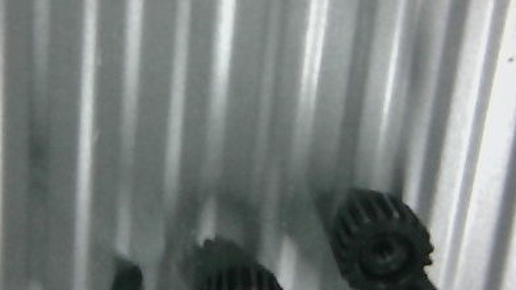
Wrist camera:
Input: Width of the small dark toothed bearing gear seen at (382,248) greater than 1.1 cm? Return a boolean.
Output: True
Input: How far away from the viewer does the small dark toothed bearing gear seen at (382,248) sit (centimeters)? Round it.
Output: 14
